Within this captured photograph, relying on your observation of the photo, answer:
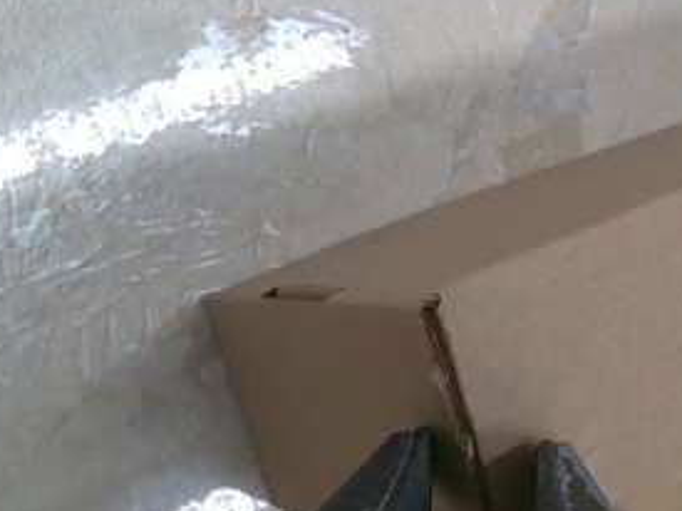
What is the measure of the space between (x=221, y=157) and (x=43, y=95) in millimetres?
37

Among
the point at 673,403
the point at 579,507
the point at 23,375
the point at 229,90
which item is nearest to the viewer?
the point at 579,507

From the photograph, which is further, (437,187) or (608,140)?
(608,140)

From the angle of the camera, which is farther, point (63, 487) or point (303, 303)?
point (63, 487)

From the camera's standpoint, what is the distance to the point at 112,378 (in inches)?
8.21

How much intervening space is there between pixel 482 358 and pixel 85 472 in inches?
3.97

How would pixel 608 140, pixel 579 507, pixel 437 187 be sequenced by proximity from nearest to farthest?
pixel 579 507 → pixel 437 187 → pixel 608 140

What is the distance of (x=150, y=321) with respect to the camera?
212 millimetres

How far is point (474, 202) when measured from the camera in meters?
0.225

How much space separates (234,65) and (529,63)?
81 millimetres

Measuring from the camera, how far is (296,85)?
228mm

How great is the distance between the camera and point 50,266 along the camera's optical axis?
0.671ft

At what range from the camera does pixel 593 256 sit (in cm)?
14.9

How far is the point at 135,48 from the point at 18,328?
0.201 ft

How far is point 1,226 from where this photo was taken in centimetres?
20.1

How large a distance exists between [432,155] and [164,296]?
7.4 centimetres

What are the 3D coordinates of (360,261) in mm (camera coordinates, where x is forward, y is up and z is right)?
(191, -1, 4)

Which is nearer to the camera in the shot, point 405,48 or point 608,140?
point 405,48

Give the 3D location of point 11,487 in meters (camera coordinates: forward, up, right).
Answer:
(0.199, -0.045, -0.062)

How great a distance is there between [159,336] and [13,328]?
2.8 centimetres

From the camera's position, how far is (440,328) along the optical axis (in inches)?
5.38

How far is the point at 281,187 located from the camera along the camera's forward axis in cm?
22.6

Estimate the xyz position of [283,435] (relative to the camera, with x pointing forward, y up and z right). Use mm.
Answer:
(200, -36, -11)
